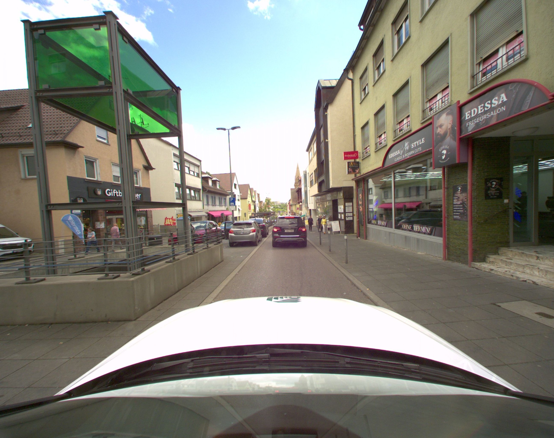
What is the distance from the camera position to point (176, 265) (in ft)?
14.4

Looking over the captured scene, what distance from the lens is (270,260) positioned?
7618mm

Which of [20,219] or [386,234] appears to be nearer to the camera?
[386,234]

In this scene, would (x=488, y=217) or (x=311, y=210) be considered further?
(x=311, y=210)

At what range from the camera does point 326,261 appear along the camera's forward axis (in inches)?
290

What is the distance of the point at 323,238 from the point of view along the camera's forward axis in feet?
48.6

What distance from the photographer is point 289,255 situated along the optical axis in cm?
869

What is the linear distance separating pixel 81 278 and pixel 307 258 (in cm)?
627

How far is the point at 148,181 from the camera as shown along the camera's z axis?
62.7 ft

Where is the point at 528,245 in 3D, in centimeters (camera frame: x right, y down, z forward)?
(599, 67, 502)

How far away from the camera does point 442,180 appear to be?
5859 millimetres

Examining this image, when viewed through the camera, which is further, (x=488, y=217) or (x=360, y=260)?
(x=360, y=260)

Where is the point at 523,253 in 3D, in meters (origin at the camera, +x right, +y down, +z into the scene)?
(5.28, 0.76, 4.52)

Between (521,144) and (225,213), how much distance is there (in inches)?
1489

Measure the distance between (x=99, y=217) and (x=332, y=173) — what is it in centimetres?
1663

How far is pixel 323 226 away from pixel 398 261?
487 inches

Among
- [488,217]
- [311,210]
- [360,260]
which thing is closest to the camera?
[488,217]

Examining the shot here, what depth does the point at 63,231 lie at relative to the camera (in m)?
12.1

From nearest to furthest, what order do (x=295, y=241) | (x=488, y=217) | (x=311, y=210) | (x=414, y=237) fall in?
(x=488, y=217) < (x=414, y=237) < (x=295, y=241) < (x=311, y=210)

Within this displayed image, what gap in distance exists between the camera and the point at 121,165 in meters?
4.13

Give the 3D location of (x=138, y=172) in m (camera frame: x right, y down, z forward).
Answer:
(-12.33, -3.85, 17.95)

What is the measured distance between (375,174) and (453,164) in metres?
4.93

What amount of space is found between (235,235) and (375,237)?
7.46m
